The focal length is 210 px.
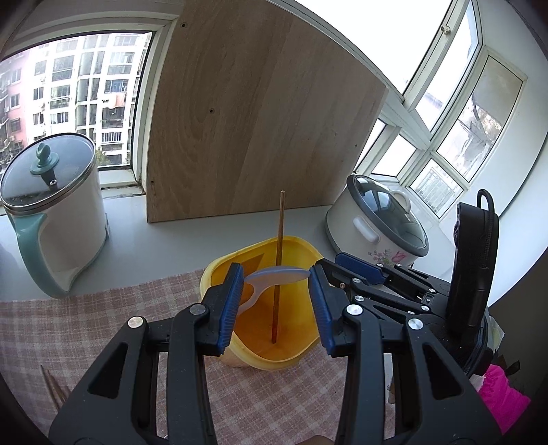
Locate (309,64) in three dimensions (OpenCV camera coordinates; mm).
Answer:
(63, -276, 307)

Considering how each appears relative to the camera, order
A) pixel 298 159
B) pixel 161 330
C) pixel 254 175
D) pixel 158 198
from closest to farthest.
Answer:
pixel 161 330 < pixel 158 198 < pixel 254 175 < pixel 298 159

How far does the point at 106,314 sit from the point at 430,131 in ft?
5.54

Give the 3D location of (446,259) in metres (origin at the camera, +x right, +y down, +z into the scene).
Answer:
(0.925, 0.236, 0.844)

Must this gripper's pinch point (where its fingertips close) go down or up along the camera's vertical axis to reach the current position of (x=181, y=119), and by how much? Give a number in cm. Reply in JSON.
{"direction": "up", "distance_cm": 17.5}

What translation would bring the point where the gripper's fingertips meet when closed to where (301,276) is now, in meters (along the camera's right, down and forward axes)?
(0.018, 0.005, 0.006)

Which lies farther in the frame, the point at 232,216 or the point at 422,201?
the point at 422,201

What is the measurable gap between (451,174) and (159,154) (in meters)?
1.70

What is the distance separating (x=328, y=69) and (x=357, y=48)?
0.24 metres

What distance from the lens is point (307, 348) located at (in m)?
0.15

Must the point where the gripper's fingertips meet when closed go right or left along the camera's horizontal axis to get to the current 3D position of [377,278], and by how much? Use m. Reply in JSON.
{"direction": "right", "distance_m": 0.097}

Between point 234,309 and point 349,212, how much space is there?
1.277 ft

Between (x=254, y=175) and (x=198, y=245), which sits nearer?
(x=198, y=245)

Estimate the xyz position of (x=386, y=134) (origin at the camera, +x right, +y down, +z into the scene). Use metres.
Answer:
(0.500, -0.366, 0.796)

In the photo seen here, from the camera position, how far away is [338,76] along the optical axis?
35.6 cm

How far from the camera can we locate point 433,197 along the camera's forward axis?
4.185ft

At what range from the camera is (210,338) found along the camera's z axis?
6.5cm

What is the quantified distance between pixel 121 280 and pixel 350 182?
0.49 m

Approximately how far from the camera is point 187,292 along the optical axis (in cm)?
28.1

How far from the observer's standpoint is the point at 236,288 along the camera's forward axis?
9.7 centimetres

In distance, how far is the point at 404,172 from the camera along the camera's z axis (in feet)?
4.44

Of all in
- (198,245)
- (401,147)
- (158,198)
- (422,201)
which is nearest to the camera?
(158,198)

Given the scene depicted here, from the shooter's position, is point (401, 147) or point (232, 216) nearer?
point (232, 216)

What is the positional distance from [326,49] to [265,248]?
0.37 m

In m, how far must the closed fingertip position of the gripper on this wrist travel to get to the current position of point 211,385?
0.21

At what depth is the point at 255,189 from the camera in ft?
1.44

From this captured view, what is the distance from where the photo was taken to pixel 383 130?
2.629 feet
